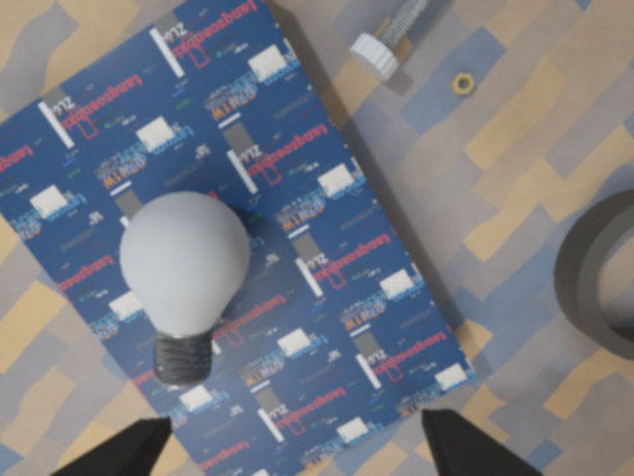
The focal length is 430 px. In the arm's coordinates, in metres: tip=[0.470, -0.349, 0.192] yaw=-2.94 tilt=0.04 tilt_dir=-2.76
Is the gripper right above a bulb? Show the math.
Bulb: pixel (184, 278)
Spot straight below the gripper: (304, 273)
Offset right in the picture ≈ -0.043 m
Offset up in the picture ≈ 0.017 m
Picture right, in the arm's axes = (cos(yaw), sin(yaw)) = (cos(-2.94), sin(-2.94)) = (-0.980, -0.200)
Picture up, in the arm's axes = (-sin(yaw), cos(yaw)) = (0.200, -0.980)
Move = offset right * picture right + offset up * picture up = -0.043 * (-0.980, -0.200) + 0.017 * (0.200, -0.980) = (0.046, -0.008) m
Goal = tip + move = (0.470, -0.349) + (0.046, -0.008) = (0.516, -0.357) m
Length of the move = sqrt(0.046^2 + (-0.008)^2) = 0.047 m
Lined up (within 0.02 m)? 0.047 >= 0.02, so no
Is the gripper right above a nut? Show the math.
Nut: pixel (468, 83)
Spot straight below the gripper: (304, 273)
Offset right in the picture ≈ 0.091 m
Offset up in the picture ≈ 0.093 m
Picture right, in the arm's axes = (cos(yaw), sin(yaw)) = (cos(-2.94), sin(-2.94)) = (-0.980, -0.200)
Picture up, in the arm's axes = (-sin(yaw), cos(yaw)) = (0.200, -0.980)
Move = offset right * picture right + offset up * picture up = 0.091 * (-0.980, -0.200) + 0.093 * (0.200, -0.980) = (-0.071, -0.109) m
Goal = tip + move = (0.470, -0.349) + (-0.071, -0.109) = (0.399, -0.458) m
Length of the move = sqrt((-0.071)^2 + (-0.109)^2) = 0.130 m
Lined up (within 0.02 m)? 0.130 >= 0.02, so no
